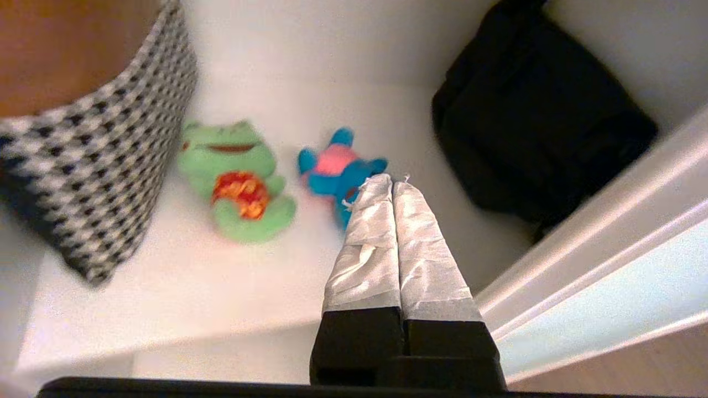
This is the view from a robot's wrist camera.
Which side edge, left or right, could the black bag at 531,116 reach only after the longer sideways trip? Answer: Left.
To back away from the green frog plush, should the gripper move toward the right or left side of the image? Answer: Right.
